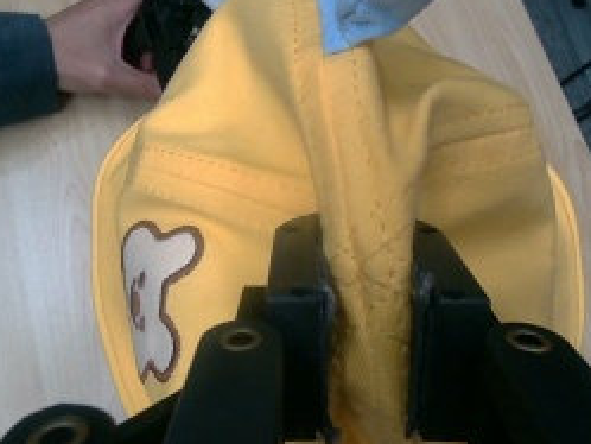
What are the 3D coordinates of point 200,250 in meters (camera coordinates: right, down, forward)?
(-0.023, 0.007, 0.124)

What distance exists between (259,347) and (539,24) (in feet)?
4.833

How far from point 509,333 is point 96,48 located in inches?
16.16

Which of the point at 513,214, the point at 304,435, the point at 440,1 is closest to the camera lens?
the point at 304,435

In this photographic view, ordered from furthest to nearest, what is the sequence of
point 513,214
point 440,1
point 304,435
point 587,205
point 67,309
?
point 440,1 > point 587,205 > point 67,309 > point 513,214 > point 304,435

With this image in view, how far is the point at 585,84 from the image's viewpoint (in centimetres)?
126.7

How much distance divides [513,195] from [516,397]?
3.52 inches

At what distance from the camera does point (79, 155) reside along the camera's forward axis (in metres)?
0.436

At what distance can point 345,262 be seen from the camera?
88mm

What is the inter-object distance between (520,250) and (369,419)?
3.33 inches

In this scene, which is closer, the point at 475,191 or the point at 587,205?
the point at 475,191

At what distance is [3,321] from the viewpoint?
39.3cm

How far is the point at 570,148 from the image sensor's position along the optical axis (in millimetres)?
497

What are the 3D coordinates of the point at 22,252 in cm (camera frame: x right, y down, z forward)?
(-21.6, 2.5, 40.9)

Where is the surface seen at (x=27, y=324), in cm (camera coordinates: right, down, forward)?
(-20.5, 7.9, 39.5)

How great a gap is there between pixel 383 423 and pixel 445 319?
2.4cm

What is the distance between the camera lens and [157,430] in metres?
0.067

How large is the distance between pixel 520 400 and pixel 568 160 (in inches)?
19.64

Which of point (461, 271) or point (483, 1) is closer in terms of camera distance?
point (461, 271)

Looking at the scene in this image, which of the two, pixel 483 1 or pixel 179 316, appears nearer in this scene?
pixel 179 316

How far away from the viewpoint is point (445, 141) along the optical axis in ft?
0.407

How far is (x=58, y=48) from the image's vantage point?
1.320 feet

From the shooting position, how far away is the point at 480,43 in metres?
0.518
